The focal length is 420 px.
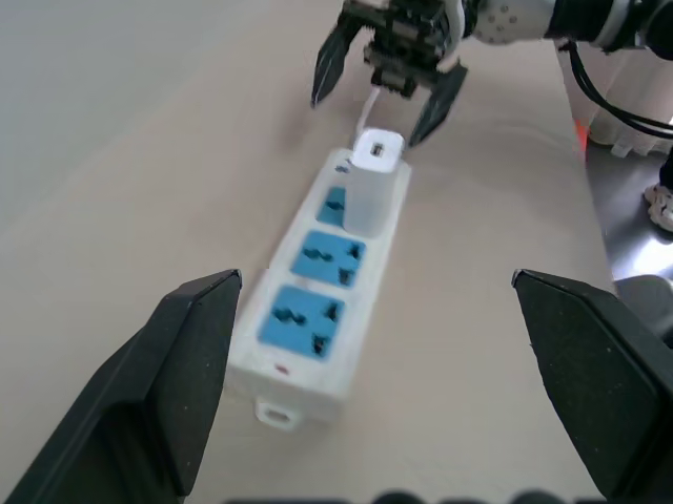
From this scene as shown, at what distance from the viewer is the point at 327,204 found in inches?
9.72

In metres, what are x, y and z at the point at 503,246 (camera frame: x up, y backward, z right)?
(0.005, -0.274, 0.110)

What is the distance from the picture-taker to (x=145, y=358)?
0.064 meters

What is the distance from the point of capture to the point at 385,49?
0.303m

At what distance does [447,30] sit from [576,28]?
0.348ft

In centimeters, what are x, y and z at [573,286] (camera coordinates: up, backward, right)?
(-0.7, -8.3, 4.8)

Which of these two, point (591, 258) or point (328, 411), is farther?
point (591, 258)

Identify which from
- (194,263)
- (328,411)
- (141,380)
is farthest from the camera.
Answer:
(194,263)

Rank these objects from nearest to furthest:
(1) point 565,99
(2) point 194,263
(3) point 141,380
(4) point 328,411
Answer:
(3) point 141,380 → (4) point 328,411 → (2) point 194,263 → (1) point 565,99

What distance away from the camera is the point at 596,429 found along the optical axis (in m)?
0.071

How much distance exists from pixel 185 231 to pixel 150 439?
0.216m

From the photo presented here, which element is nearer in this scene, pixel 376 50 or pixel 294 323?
pixel 294 323

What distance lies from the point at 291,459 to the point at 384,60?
0.272 meters

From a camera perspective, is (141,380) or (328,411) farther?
(328,411)

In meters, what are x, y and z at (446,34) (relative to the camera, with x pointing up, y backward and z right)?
(0.152, -0.283, 0.075)

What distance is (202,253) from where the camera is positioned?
25.2 cm

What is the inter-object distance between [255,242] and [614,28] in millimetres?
303

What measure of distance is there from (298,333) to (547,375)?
0.387 ft

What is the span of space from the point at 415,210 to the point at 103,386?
0.251 meters

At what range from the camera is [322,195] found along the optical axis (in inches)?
9.93

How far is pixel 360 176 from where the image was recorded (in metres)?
0.204

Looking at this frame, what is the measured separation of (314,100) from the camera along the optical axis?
0.298m

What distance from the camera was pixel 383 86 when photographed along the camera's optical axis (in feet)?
1.073
